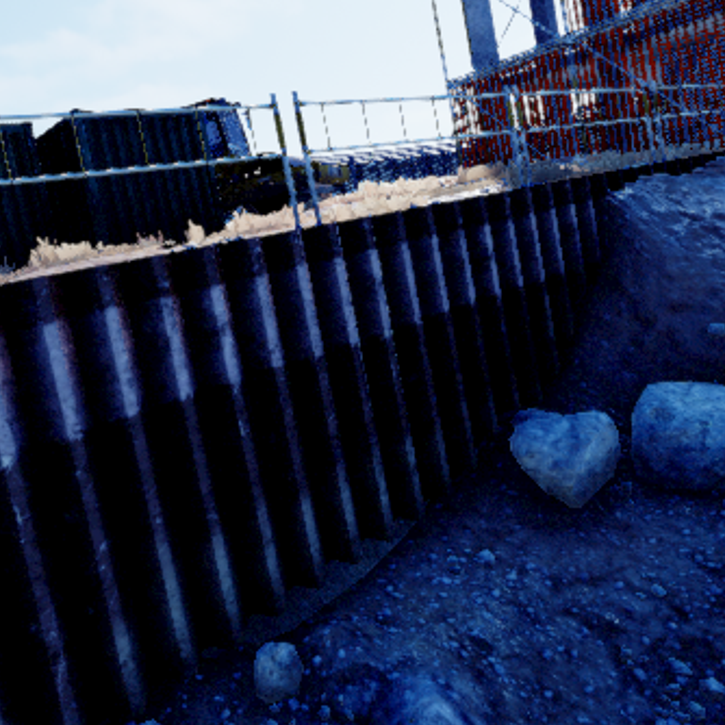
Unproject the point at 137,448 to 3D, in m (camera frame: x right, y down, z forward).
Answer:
(-1.82, 0.68, 5.42)

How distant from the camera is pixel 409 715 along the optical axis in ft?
17.6

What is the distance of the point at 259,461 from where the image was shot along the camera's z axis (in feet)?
20.9

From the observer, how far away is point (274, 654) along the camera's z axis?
18.4 ft

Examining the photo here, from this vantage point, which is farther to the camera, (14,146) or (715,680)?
(14,146)

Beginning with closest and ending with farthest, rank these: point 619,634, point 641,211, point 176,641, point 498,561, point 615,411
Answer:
point 176,641 → point 619,634 → point 498,561 → point 615,411 → point 641,211

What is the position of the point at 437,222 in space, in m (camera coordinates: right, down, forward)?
(0.81, -1.66, 8.21)

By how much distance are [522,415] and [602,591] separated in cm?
248

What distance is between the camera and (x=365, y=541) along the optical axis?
737cm

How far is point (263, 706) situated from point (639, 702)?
283 centimetres

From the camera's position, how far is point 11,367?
484 cm

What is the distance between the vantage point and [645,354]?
9424 millimetres

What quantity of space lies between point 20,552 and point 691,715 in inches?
197

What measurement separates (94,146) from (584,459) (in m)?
8.42

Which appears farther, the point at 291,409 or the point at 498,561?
the point at 498,561

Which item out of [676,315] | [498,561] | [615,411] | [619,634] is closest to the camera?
[619,634]

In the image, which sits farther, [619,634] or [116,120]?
[116,120]

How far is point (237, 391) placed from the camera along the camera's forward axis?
6.09 m

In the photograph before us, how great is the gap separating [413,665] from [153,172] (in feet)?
28.7

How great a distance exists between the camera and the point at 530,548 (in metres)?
7.20

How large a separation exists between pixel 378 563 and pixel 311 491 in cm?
103

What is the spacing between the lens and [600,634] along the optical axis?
626 cm

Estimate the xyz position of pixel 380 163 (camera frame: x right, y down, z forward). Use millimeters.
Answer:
(543, -7624, 26311)
